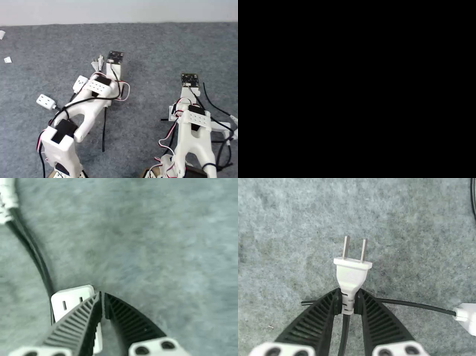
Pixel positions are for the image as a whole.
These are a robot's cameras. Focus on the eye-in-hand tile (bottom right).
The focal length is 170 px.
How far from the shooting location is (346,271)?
0.368ft

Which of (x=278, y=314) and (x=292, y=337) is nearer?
(x=292, y=337)

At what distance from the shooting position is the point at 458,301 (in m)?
0.15

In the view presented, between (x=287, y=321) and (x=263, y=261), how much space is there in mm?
54

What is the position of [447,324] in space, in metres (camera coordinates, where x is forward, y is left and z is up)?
(0.149, -0.081, -0.052)

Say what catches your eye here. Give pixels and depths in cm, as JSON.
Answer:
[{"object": "two-prong plug", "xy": [351, 271], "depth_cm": 11.1}]

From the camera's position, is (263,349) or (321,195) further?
(321,195)

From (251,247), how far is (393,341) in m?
0.13

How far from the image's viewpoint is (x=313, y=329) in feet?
0.28

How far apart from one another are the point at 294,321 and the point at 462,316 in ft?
0.41

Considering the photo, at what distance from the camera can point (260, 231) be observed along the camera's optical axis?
137mm

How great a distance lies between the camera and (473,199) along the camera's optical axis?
0.14 m

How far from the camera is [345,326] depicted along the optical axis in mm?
131

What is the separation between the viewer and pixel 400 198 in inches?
5.38

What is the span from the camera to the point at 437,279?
144mm

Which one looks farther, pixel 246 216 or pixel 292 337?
pixel 246 216

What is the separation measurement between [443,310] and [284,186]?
0.542 ft

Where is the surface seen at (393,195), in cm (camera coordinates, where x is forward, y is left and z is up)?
(13.6, -3.0, 5.7)
